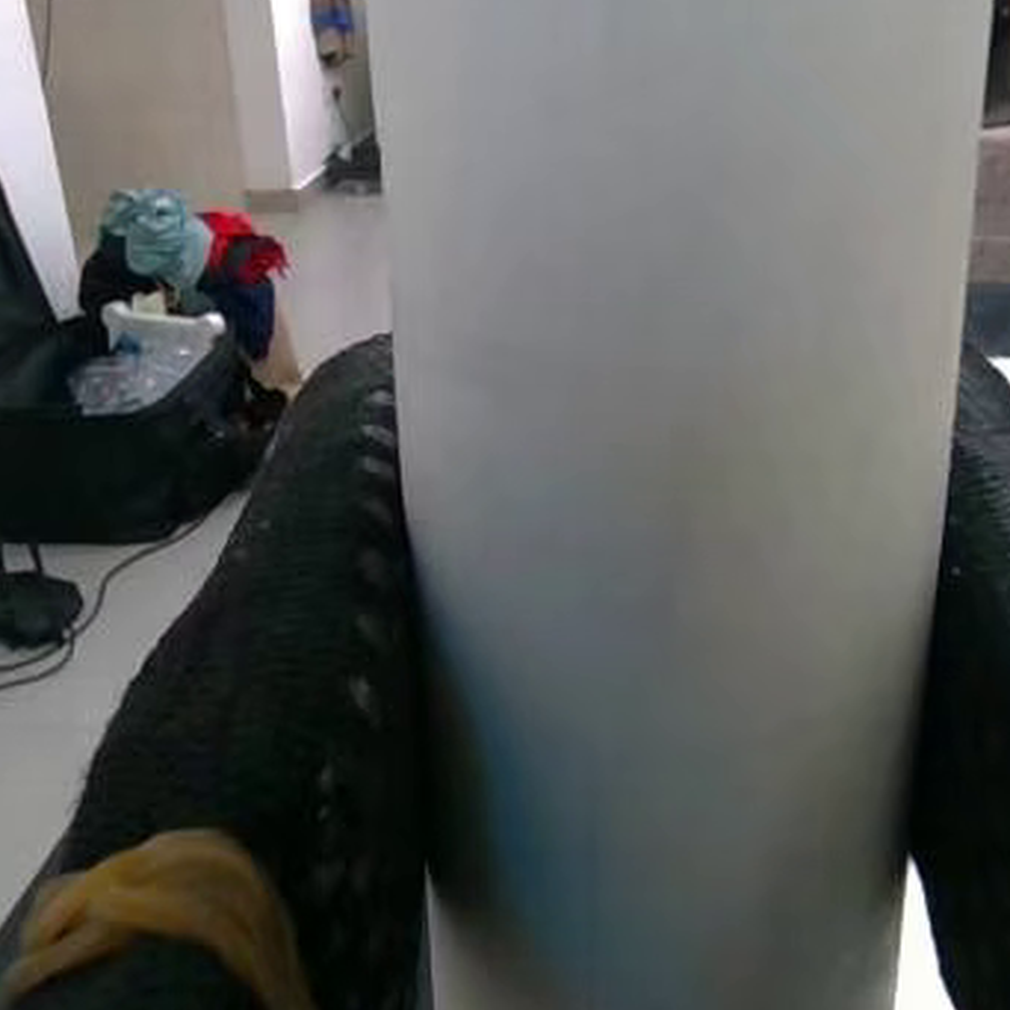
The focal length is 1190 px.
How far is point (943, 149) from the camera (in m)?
0.060
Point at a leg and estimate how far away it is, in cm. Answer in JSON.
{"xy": [665, 261], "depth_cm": 5.6}
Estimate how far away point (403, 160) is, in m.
0.064
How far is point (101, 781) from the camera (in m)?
0.060
